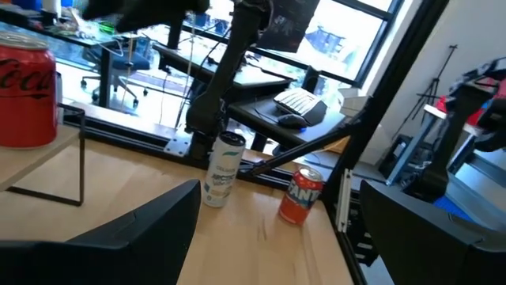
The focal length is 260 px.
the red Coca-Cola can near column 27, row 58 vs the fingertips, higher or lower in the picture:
higher
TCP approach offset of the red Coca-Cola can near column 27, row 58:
18.1 cm
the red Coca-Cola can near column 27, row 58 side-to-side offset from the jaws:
left: 24.8 cm
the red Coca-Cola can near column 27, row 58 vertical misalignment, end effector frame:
up: 5.0 cm
